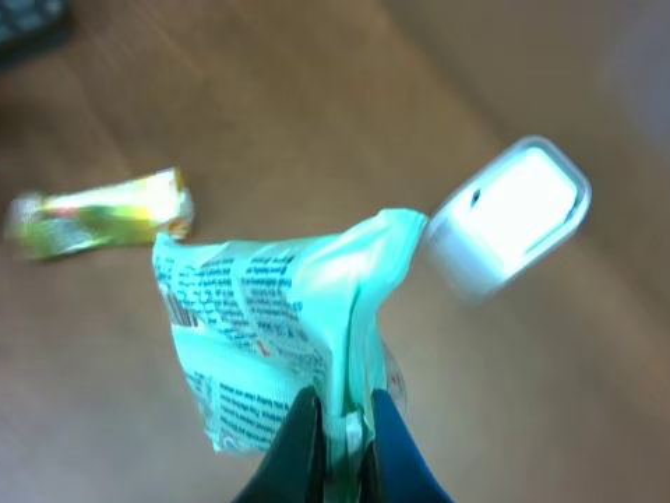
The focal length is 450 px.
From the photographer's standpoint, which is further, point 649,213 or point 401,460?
point 649,213

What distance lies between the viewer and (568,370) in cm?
44.1

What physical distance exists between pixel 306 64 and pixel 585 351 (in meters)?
0.440

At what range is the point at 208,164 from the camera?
1.541 ft

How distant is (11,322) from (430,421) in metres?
0.375

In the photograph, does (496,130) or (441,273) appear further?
(496,130)

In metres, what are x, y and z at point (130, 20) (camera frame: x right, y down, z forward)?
(-0.237, -0.268, 0.524)

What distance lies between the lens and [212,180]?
0.464m

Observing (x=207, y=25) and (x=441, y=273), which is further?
(x=207, y=25)

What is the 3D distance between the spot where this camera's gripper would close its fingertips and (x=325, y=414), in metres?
0.011

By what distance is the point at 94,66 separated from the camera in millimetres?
495

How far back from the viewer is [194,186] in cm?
45.9

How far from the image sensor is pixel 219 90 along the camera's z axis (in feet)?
1.658

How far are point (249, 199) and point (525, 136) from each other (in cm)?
31.7

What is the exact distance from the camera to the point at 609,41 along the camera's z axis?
0.379 metres

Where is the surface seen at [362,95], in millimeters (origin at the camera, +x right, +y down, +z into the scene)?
(32, -183, 530)

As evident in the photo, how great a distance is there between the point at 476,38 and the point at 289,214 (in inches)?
11.33

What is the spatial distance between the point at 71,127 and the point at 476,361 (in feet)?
1.535

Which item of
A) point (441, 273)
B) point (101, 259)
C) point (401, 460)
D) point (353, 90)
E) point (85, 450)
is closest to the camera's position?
point (401, 460)

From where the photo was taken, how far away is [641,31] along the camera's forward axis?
1.159ft

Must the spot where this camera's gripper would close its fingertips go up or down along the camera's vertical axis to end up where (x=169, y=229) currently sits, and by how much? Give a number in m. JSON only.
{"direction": "up", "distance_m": 0.054}

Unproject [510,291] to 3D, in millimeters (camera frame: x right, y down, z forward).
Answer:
(181, 41, 464)

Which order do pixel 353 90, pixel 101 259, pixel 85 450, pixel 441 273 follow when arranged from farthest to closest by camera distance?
pixel 353 90
pixel 441 273
pixel 101 259
pixel 85 450

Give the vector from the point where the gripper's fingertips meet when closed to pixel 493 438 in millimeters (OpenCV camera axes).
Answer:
(143, 135, 314)

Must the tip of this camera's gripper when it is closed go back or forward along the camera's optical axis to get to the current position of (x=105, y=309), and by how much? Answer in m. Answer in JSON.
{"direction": "forward", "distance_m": 0.309}

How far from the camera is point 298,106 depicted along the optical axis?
0.512 m

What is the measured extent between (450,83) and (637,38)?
8.83 inches
